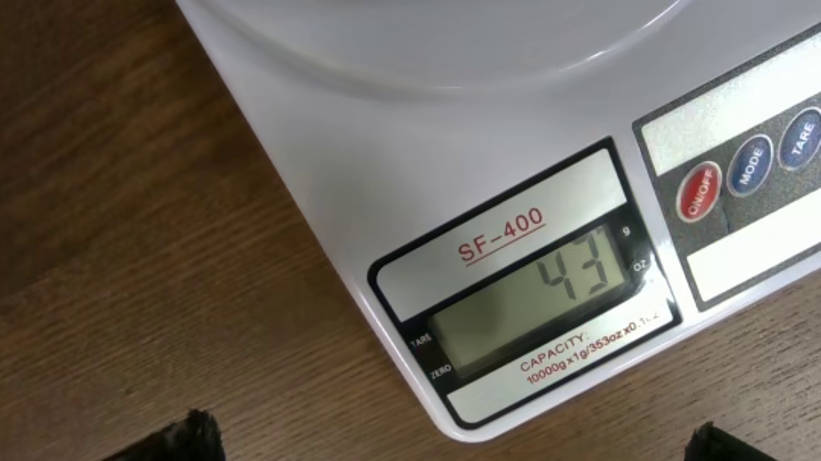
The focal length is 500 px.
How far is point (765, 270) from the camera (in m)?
0.13
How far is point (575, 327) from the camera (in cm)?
13.3
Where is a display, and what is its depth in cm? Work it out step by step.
Location: (564, 282)
Endpoints: (443, 349), (615, 254)
Apparent size = sqrt((615 - 443)^2 + (349 - 254)^2) = 196 px
Real size ≈ 5.1 cm
Depth = focal length * real size / apparent size = 500 * 5.1 / 196 = 13.0 cm
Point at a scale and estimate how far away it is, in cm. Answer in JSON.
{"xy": [575, 168], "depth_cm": 11.9}
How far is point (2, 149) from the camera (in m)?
0.13
